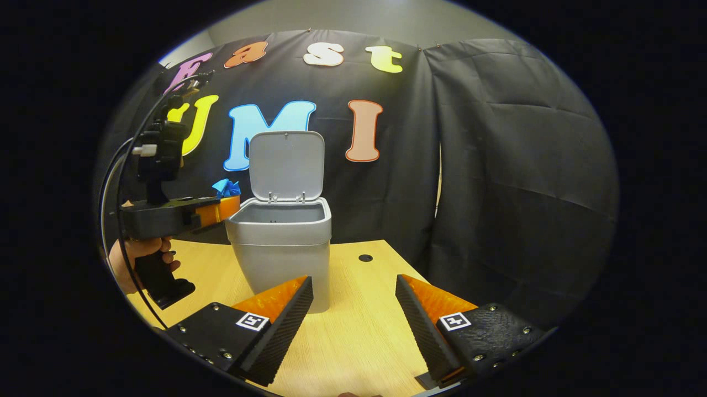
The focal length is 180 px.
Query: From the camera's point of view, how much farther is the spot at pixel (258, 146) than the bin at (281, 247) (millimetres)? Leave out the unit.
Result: 86
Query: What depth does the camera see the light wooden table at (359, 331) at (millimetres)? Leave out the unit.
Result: 280
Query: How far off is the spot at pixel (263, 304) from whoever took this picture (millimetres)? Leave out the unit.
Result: 87
